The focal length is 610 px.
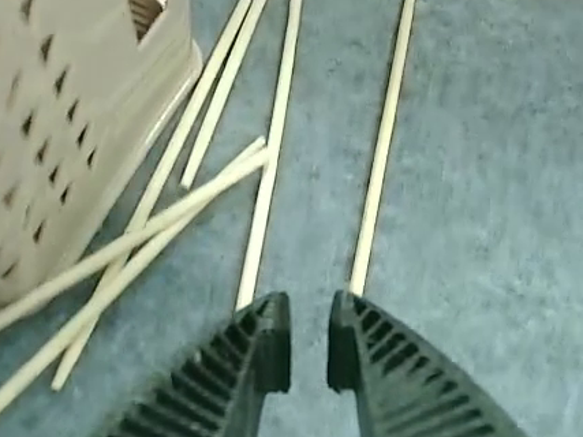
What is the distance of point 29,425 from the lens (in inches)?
8.79

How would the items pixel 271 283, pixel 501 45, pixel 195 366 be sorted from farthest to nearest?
pixel 501 45, pixel 271 283, pixel 195 366

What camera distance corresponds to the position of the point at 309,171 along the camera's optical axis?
0.271 metres

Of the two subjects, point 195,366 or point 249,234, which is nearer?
point 195,366

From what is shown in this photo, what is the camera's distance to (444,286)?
25.4 cm

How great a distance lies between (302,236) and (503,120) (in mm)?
117

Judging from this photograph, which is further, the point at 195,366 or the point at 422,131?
the point at 422,131

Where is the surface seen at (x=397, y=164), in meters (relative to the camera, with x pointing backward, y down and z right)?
(-0.276, -0.024, 0.048)

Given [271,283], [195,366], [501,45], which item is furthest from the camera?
[501,45]

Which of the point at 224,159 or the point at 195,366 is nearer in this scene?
the point at 195,366

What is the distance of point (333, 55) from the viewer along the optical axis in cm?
29.9

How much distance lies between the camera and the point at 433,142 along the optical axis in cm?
28.2

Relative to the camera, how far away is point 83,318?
0.233 meters

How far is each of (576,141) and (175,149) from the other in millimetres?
189

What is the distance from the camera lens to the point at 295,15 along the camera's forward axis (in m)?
0.305

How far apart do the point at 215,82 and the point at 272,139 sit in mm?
40

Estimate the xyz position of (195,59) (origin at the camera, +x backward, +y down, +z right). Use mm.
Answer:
(-286, -74, -44)

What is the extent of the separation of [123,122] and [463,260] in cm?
15.0

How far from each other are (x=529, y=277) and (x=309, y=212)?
0.098 m

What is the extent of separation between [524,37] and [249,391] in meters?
0.275

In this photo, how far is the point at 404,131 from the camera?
0.283 metres

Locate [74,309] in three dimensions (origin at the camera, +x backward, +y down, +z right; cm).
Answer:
(-24.0, 3.4, -8.1)

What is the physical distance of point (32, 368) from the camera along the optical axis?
22.6 cm
